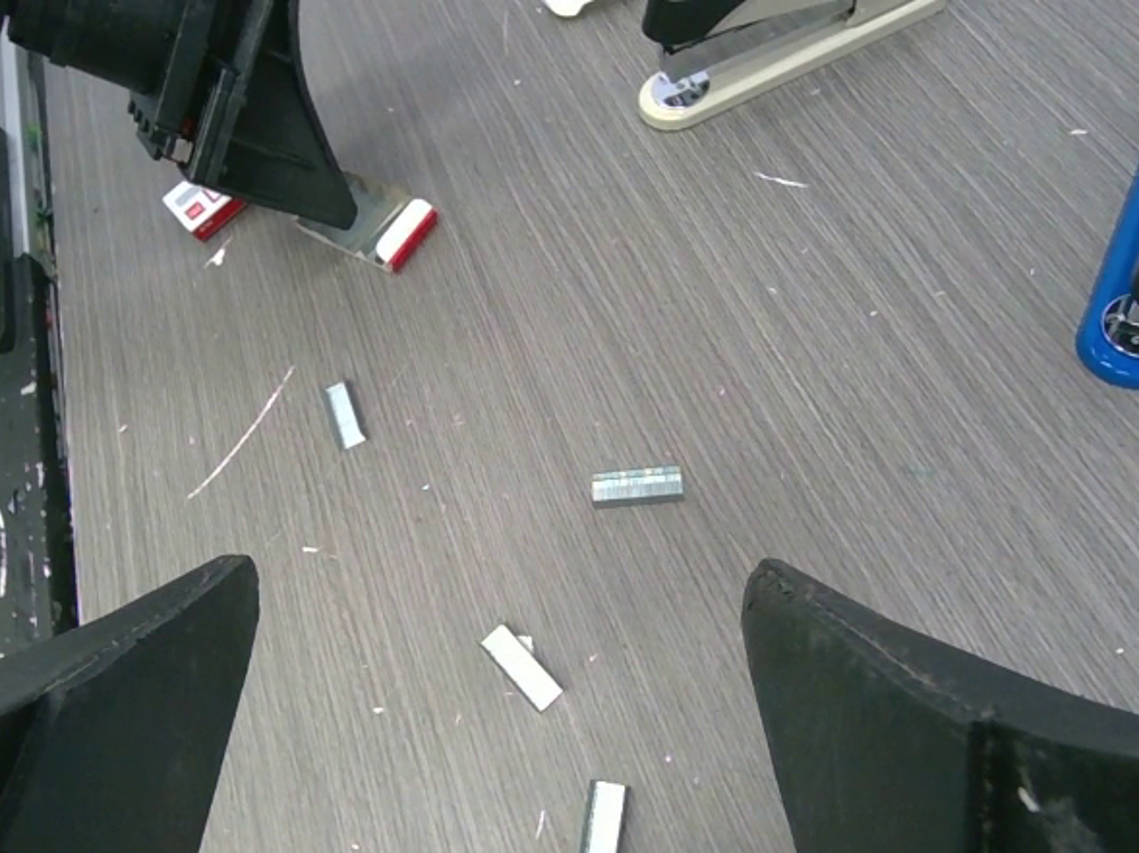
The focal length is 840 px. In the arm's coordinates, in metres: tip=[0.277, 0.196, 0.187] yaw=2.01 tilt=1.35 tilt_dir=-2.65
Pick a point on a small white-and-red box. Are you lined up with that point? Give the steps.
Small white-and-red box: pixel (204, 223)
Spot straight below the gripper: (601, 739)
Gap right in the image ≈ -0.200 m
Gap up in the image ≈ 0.276 m
Image right, in the arm's axes = (cos(yaw), sin(yaw)) = (cos(2.01), sin(2.01)) = (-0.425, 0.905)
Image up, in the arm's axes = (-sin(yaw), cos(yaw)) = (-0.905, -0.425)
Move = gap right × image right + gap up × image up = -0.200 × (-0.425, 0.905) + 0.276 × (-0.905, -0.425) = (-0.165, -0.298) m
New position = tip + move = (0.277, 0.196) + (-0.165, -0.298) = (0.112, -0.102) m
Length of the move = √((-0.165)² + (-0.298)²) = 0.341 m
Lined up (within 0.02 m)? 0.341 ≥ 0.02, so no
